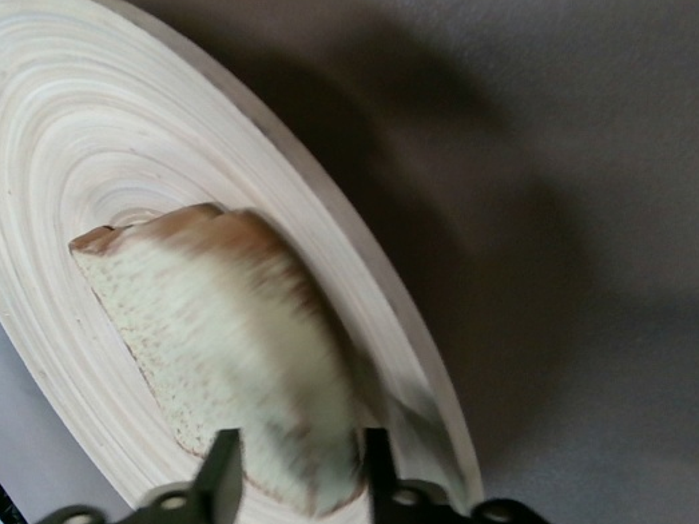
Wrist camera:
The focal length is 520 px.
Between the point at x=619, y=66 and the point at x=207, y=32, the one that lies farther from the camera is the point at x=207, y=32.
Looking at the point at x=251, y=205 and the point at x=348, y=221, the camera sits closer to the point at x=348, y=221.
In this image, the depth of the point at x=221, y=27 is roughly 16.5cm.
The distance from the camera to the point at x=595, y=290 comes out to 13.2cm.
